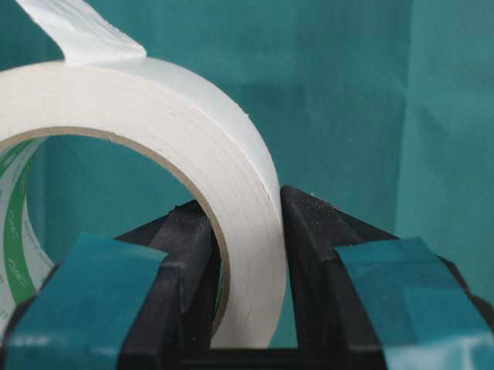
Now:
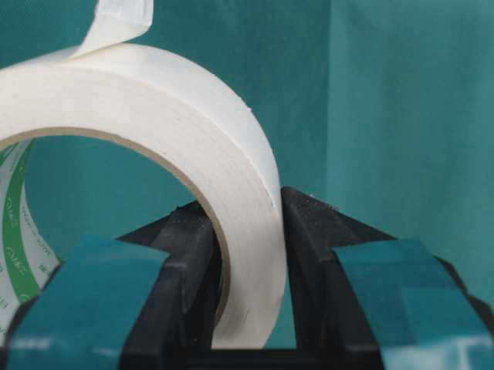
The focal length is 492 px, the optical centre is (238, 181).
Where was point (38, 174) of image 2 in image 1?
[102, 212]
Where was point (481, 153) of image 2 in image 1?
out of view
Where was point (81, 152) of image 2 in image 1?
[143, 194]
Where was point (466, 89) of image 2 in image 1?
out of view
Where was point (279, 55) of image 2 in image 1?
[326, 116]
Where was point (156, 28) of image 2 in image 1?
hidden
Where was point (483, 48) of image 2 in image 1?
out of view
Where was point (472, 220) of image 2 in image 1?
out of view
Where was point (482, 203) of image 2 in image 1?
out of view
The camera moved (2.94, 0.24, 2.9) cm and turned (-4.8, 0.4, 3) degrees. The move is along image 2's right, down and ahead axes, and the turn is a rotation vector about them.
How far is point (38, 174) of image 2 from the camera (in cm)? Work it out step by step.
In image 1: (102, 212)
Lens distortion: small
Corrected for the turn = (102, 212) rotated by (4.8, -0.4, -3) degrees = (99, 178)
Parallax in x = 99 - 38 = 61 px
Pixels from centre = 99 - 238 = -139 px
Depth = (focal length * move right - pixels from centre * move ahead) / parallax = (492 * 2.94 - (-139) * 2.9) / 61 = (1446.48 - (-403.1)) / 61 = 1849.58 / 61 = 30.3 cm
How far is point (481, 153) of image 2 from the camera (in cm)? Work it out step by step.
In image 1: out of view, so can't triangulate
Depth by eye ~ 30.3 cm
